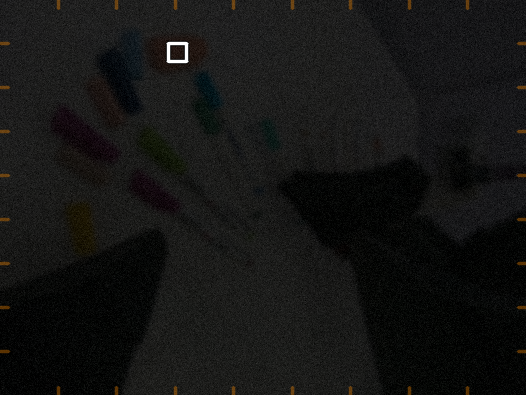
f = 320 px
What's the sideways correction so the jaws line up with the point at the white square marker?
62 mm left
